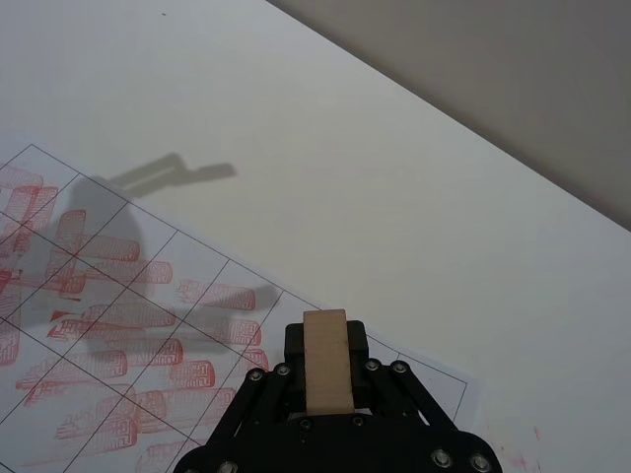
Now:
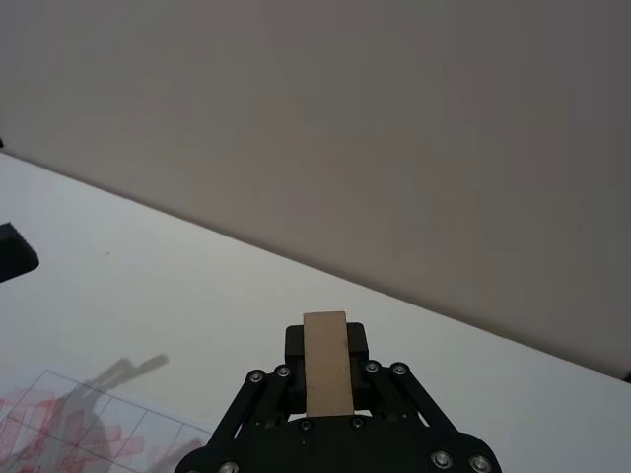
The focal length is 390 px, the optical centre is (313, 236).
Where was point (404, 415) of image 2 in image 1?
on the gripper
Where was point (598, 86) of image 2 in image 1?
out of view
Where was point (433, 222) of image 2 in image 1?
out of view
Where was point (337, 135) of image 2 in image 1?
out of view
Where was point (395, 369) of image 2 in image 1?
on the gripper
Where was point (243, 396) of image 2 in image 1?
on the gripper
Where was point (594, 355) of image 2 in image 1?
out of view
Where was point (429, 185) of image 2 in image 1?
out of view
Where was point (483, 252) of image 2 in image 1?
out of view
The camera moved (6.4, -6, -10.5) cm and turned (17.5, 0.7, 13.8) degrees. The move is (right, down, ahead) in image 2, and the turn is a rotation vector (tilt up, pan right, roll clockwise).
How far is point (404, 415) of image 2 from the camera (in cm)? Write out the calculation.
In image 1: it moves with the camera, so can't triangulate
Depth by eye ≈ 12.0 cm
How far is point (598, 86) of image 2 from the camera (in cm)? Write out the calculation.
In image 1: out of view, so can't triangulate
Depth by eye ≈ 21.4 cm
